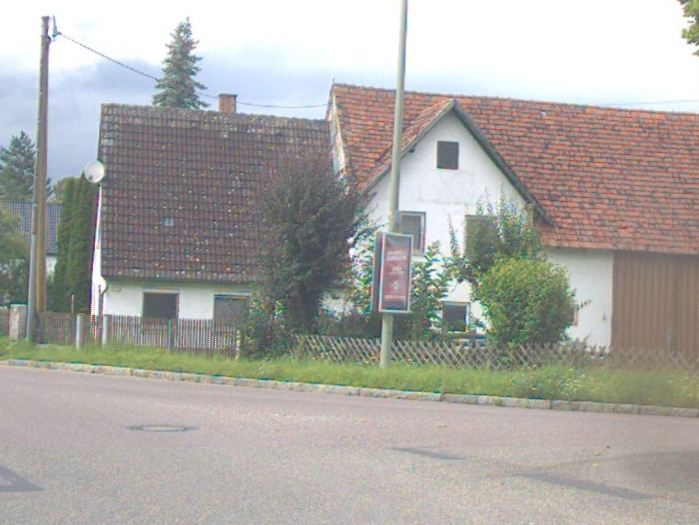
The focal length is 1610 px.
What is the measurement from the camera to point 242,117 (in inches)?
2071

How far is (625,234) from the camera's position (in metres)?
50.7

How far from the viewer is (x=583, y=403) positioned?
22885mm

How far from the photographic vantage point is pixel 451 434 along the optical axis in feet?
57.5

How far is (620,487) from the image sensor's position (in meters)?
12.8

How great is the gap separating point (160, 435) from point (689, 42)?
694 cm

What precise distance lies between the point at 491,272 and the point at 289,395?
14576 millimetres

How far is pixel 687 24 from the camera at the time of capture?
14357mm

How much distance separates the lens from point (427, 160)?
163 feet

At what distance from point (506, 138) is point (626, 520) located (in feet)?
140

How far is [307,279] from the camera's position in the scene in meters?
34.0

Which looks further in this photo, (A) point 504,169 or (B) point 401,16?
(A) point 504,169

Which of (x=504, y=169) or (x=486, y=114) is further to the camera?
(x=486, y=114)

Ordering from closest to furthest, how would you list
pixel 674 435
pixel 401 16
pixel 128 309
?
pixel 674 435
pixel 401 16
pixel 128 309

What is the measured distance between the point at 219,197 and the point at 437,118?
714 cm

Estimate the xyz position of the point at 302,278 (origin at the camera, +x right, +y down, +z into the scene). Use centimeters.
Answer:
(-99, 33, 3408)

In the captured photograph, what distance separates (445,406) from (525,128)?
105 ft

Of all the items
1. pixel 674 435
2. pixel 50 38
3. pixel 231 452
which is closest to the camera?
pixel 231 452

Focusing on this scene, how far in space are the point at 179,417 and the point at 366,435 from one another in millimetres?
3190

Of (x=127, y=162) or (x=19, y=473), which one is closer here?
(x=19, y=473)

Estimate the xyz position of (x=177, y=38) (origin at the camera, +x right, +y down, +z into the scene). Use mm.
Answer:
(-7322, -9121, 69891)

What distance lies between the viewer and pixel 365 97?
53254 millimetres

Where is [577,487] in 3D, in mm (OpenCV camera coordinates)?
(1822, 1712, 12766)
